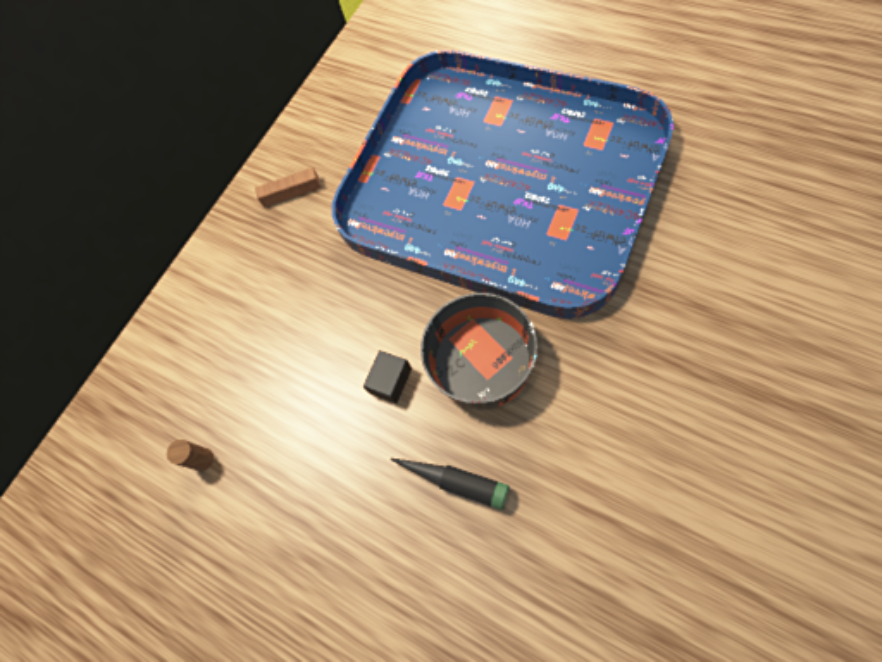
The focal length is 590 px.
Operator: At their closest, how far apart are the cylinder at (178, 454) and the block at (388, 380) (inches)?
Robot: 5
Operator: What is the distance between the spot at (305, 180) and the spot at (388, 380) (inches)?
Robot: 8
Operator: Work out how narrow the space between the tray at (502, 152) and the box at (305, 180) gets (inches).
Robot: 1
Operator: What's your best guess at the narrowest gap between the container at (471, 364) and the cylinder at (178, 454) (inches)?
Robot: 7
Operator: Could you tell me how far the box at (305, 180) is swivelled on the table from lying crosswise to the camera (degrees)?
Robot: 17
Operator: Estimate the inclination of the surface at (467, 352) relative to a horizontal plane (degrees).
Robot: 0
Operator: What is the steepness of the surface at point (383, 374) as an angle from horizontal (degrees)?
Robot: 0
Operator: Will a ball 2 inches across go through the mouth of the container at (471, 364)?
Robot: Yes
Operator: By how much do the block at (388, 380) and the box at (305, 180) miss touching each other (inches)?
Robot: 7
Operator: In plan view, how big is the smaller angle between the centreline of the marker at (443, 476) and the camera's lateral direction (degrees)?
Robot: 19
